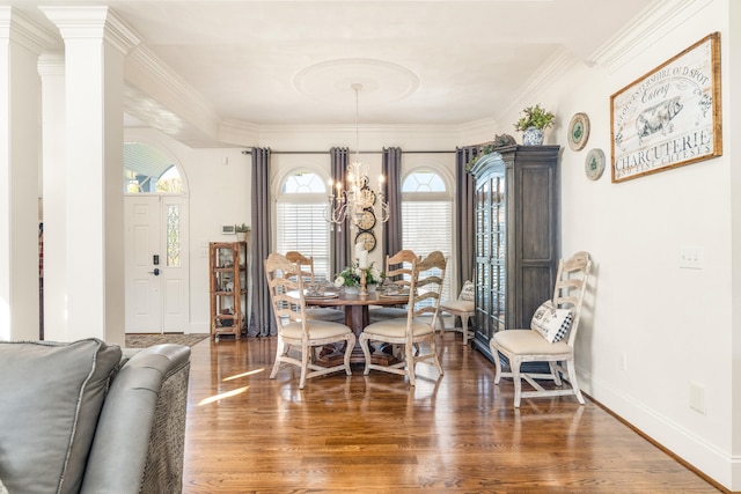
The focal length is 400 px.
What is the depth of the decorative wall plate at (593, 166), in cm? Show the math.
Endpoints: (597, 148), (593, 181)
Physical span ≈ 26.9 cm
Span in pixels = sqrt((597 - 593)^2 + (181 - 148)^2) = 33 px
Depth = focal length * physical span / span in pixels = 400 * 26.9 / 33 = 326.1 cm
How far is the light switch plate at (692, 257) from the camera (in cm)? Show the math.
Endpoints: (679, 257), (702, 257)
Physical span ≈ 13.2 cm
Span in pixels = 702 - 679 = 23 px
Depth = focal length * physical span / span in pixels = 400 * 13.2 / 23 = 229.6 cm
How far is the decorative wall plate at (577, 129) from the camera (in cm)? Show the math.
Endpoints: (579, 112), (579, 151)
Physical span ≈ 33.5 cm
Span in pixels = 151 - 112 = 39 px
Depth = focal length * physical span / span in pixels = 400 * 33.5 / 39 = 343.6 cm
